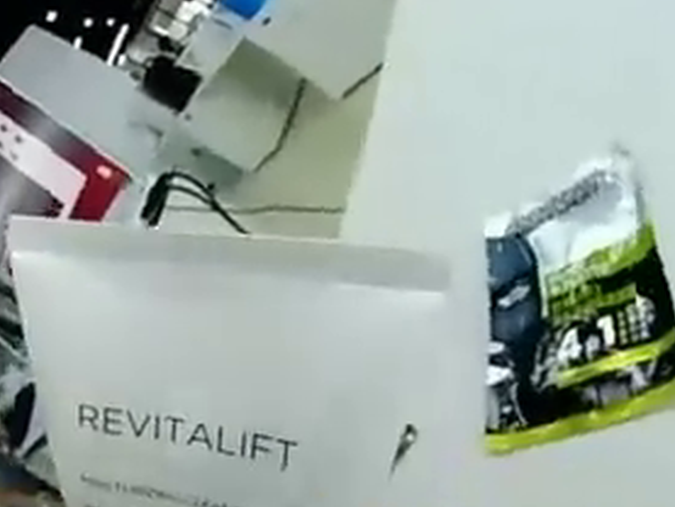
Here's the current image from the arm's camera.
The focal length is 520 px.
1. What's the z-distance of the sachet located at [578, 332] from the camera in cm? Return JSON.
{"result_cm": 24.4}
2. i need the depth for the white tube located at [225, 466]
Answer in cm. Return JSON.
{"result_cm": 6.2}
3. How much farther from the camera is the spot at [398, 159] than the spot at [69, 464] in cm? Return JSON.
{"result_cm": 45.1}
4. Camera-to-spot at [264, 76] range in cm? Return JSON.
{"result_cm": 386.8}
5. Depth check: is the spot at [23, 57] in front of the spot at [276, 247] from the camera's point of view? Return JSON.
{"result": false}
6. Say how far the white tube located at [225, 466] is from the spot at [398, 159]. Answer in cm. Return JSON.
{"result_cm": 47.6}
